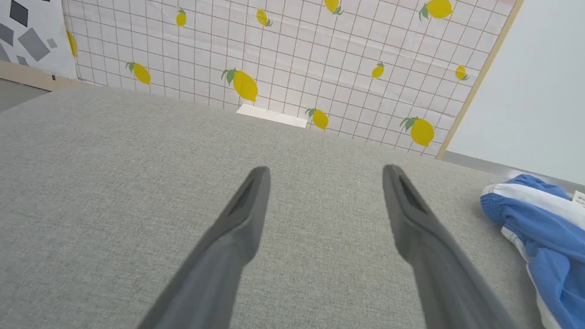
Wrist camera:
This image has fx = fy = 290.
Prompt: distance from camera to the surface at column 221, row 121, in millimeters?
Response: 399 mm.

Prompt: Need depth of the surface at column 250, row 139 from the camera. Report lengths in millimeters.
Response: 364 mm.

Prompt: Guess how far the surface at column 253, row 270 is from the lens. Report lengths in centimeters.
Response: 21 cm.

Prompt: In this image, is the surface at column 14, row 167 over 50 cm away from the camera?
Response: Nope.

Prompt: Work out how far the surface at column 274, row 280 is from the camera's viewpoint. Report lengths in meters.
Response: 0.21 m.

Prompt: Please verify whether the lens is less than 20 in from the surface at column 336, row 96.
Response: Nope.

